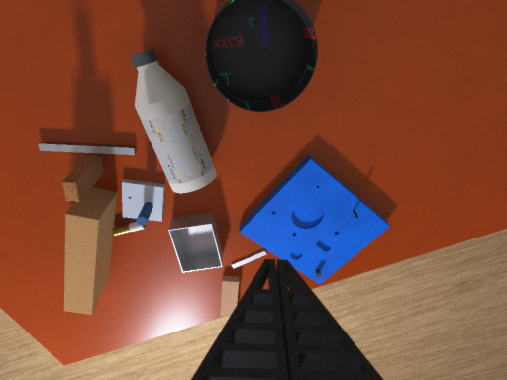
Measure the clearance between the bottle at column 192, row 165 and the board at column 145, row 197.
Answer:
2.7 centimetres
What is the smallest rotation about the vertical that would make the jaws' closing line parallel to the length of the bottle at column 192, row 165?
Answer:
72°
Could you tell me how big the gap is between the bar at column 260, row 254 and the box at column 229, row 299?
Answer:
2.0 centimetres
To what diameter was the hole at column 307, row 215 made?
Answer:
5.2 centimetres
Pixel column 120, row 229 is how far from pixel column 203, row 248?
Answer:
13.8 centimetres
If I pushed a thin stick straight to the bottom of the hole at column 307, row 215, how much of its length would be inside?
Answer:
0.5 centimetres
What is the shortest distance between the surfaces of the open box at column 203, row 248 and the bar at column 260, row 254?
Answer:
2.6 centimetres
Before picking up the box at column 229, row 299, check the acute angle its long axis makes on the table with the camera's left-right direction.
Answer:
85°
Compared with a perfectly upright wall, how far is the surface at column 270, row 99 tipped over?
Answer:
2°
